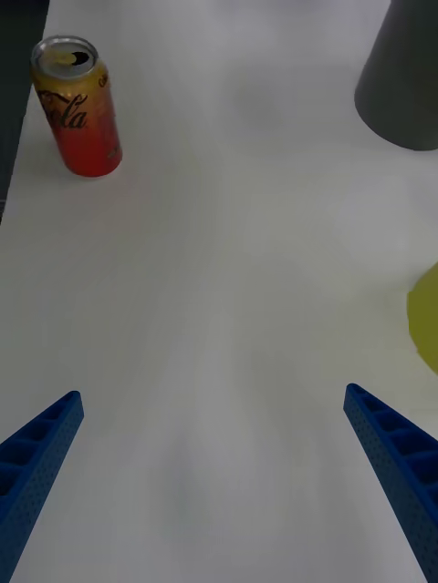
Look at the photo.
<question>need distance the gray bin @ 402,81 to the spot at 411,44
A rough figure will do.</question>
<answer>0.04 meters</answer>
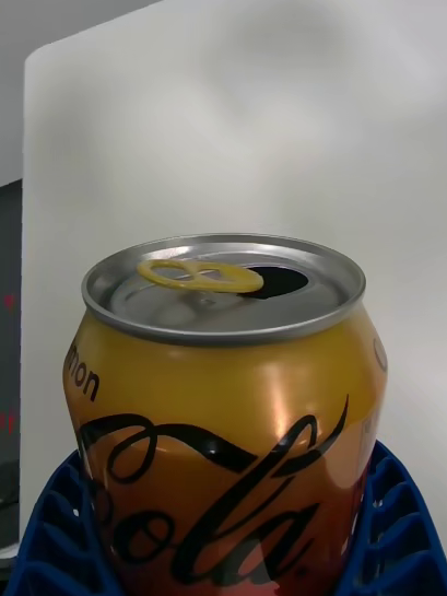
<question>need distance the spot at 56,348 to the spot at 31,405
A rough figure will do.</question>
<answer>0.05 meters</answer>
